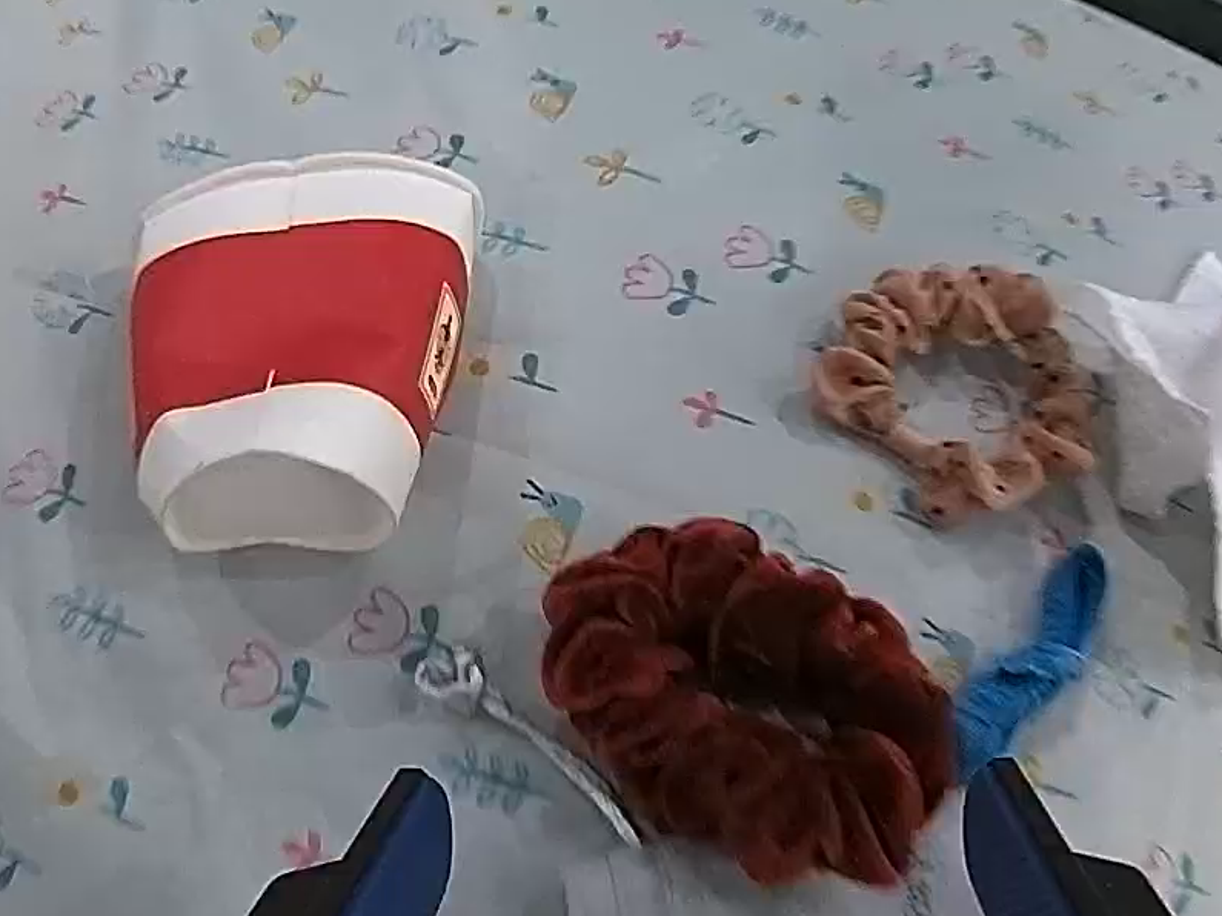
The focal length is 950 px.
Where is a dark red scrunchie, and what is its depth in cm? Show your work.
Position in the image: (684, 640)
Opposite edges: (672, 833), (810, 569)
Span in the image = √((810 - 672)² + (833 - 569)²) = 298 px
Physical span ≈ 5.9 cm
Depth = focal length · physical span / span in the image = 950 · 5.9 / 298 = 18.8 cm
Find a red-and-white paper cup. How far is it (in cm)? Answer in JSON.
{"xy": [300, 300], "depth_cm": 17.8}
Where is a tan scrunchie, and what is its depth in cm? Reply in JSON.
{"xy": [915, 306], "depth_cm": 23.6}
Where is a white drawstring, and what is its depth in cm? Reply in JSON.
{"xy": [446, 675], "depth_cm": 19.3}
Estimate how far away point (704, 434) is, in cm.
22.7
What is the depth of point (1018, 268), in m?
0.270
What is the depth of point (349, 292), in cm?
18.2
